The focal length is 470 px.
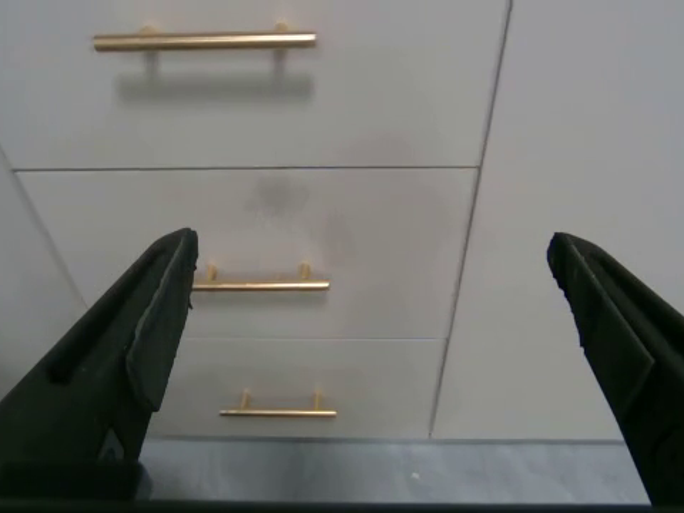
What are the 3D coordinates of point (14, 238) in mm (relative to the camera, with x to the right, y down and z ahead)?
(-315, -17, 448)

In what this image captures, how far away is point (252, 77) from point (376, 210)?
0.15 metres

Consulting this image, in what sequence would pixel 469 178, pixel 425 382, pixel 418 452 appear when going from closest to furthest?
1. pixel 469 178
2. pixel 425 382
3. pixel 418 452

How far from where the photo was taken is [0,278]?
48.9 centimetres

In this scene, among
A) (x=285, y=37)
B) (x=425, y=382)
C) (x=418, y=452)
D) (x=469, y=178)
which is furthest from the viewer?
(x=418, y=452)

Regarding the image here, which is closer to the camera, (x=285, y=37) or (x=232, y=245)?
(x=285, y=37)

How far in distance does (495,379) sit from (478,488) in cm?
24.5

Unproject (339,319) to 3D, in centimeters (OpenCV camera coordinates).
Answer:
(-0.3, 6.9, 50.8)

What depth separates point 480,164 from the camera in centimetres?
37.7

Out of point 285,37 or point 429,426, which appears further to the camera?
point 429,426

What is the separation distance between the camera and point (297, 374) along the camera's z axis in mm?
579

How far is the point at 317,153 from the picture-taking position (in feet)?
1.23

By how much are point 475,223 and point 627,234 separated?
0.14 meters

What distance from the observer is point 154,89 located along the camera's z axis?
0.34 meters

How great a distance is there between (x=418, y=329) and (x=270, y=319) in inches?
6.42

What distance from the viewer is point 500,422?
64.8 cm

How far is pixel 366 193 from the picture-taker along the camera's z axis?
1.306 ft

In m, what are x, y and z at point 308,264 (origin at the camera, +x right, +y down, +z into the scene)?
(-0.033, 0.008, 0.454)

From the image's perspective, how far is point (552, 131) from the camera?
1.171 feet

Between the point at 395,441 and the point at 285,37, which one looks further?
the point at 395,441

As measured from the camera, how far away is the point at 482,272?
45.6 cm

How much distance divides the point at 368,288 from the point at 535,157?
19.8 cm

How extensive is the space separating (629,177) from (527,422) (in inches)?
15.74
